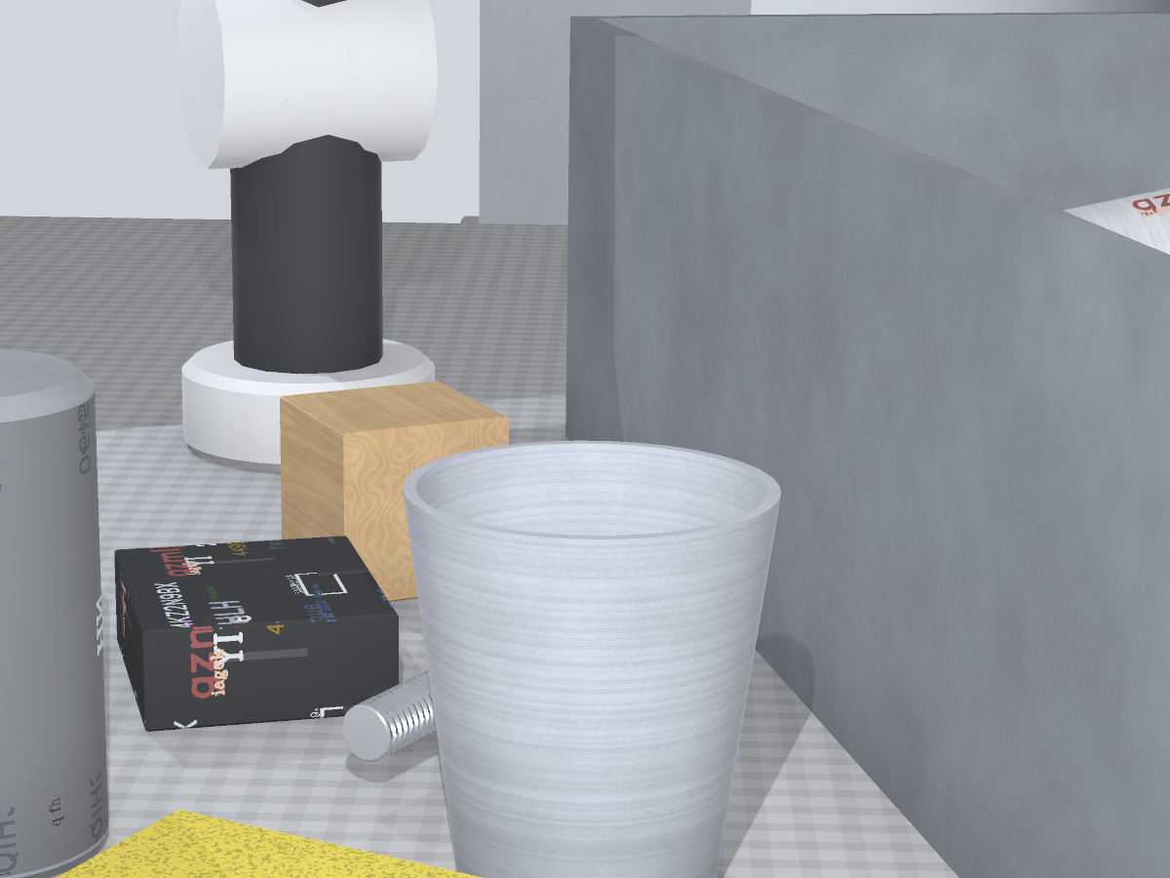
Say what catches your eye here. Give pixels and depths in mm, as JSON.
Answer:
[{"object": "box", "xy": [253, 631], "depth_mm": 762}]

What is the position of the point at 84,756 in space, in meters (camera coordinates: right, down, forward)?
(-0.123, 0.078, 0.661)

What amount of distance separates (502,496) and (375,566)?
8.33 inches

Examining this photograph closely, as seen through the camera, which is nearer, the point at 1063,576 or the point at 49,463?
the point at 1063,576

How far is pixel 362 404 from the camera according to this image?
900 mm

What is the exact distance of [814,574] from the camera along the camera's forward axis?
30.57 inches

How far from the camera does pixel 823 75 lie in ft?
3.544

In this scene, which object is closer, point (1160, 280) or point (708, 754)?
point (1160, 280)

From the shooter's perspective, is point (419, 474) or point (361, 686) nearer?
point (419, 474)

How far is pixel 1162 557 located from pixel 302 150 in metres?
0.549

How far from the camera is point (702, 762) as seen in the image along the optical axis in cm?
62.6

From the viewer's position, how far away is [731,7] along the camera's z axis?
7.055ft

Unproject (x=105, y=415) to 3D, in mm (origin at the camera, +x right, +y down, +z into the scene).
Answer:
(-200, -10, 1128)

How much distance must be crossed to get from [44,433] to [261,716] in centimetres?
16.2

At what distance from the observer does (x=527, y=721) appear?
0.613m

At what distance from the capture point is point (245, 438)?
1039 mm

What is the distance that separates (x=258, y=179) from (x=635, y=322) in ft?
0.542

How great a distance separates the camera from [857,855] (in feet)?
2.239
